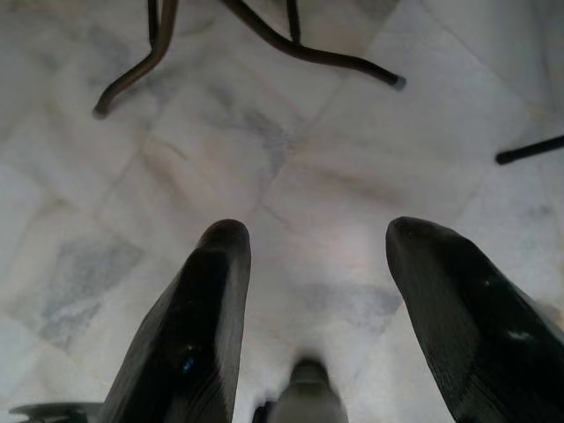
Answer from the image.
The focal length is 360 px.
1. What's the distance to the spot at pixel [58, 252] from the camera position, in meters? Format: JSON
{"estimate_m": 0.725}
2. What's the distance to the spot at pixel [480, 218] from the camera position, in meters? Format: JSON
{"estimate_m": 0.658}
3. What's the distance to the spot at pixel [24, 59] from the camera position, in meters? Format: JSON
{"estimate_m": 0.859}
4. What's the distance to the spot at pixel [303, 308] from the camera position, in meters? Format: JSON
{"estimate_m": 0.653}
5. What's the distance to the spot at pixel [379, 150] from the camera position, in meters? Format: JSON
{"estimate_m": 0.694}
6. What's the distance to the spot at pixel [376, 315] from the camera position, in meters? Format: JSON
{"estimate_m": 0.640}
